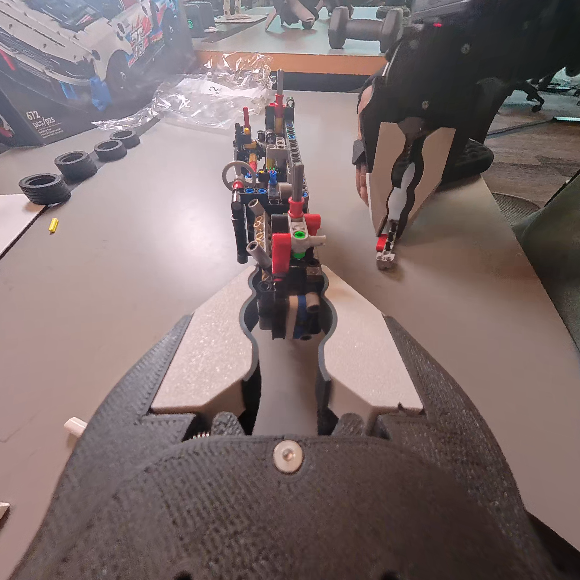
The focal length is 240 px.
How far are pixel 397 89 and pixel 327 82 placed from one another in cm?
50.9

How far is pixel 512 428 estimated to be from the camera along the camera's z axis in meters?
0.159

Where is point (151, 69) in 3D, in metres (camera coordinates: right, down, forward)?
(-0.285, -0.454, 0.502)

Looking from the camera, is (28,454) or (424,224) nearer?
(28,454)

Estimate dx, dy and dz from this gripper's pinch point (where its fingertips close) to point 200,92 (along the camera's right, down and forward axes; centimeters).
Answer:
(-18.6, -39.4, 35.1)

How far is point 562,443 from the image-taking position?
154mm

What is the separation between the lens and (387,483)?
0.047m

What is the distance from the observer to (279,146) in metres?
0.183

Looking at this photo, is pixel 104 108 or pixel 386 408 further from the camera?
pixel 104 108

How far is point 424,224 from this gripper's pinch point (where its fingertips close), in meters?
0.217

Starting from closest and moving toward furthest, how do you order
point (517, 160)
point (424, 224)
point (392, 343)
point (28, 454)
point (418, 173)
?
point (392, 343), point (28, 454), point (418, 173), point (424, 224), point (517, 160)

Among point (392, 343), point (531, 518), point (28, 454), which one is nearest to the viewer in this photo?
point (392, 343)

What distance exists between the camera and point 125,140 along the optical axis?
0.406 m

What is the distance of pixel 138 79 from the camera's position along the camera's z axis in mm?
492

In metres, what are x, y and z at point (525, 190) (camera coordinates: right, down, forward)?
(1.580, -0.667, 1.635)

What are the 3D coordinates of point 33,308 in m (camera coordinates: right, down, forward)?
(-0.231, 0.017, 0.219)

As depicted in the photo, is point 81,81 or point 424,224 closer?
point 424,224

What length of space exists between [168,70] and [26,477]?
2.326ft

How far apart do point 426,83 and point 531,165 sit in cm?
249.3

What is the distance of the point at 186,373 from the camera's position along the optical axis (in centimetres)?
7.2

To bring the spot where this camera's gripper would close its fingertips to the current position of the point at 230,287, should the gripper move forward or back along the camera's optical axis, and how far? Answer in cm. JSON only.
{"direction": "back", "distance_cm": 4.2}

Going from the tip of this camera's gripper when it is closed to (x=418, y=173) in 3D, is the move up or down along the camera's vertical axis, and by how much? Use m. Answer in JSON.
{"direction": "up", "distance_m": 0.098}

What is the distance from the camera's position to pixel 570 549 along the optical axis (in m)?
0.117

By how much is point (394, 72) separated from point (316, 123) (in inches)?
12.53

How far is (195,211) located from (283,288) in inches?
9.36

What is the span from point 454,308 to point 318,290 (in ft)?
0.526

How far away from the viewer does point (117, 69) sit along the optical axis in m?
0.456
